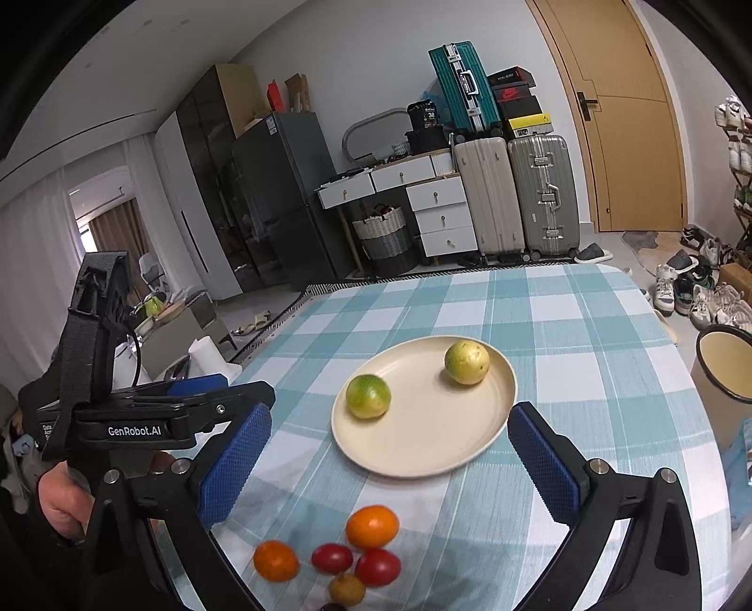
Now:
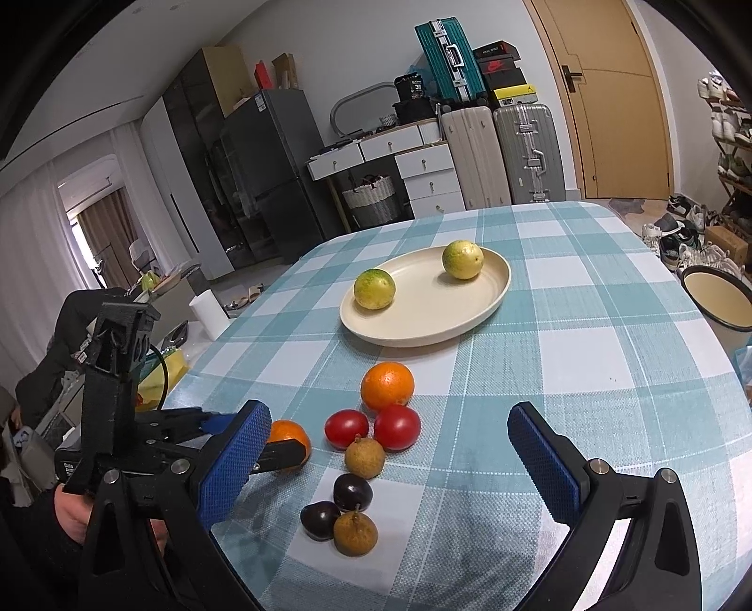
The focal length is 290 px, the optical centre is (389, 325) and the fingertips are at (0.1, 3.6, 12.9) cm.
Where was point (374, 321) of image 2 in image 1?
[366, 433]
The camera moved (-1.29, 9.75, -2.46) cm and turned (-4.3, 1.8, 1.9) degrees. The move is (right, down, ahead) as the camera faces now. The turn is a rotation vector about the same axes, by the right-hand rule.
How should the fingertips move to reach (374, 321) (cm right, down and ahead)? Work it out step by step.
In image 1: (366, 433)
Lens distortion: small
Corrected for the turn = (366, 433) rotated by (4.3, -1.8, -1.9) degrees = (361, 410)
Shift in y = 410 - 321 = 89 px
Pixels from centre = 410 - 325 = 85 px
Depth = (focal length * move down - pixels from centre * move ahead) / shift = (290 * 9.75 - 85 * (-2.46)) / 89 = (2827.5 - (-209.1)) / 89 = 3036.6 / 89 = 34.1 cm
Right of the camera = (x - centre x) * depth / focal length = (374 - 389) * 34.1 / 290 = -1.8 cm
Down from the camera = (y - centre y) * depth / focal length = (321 - 325) * 34.1 / 290 = -0.5 cm
From the fingertips = (right, down, depth) - fingertips = (-1.8, -0.5, 34.1) - (0.1, 3.6, 12.9) = (-1.9, -4.1, 21.2) cm
Would the fingertips close on that exact spot? no
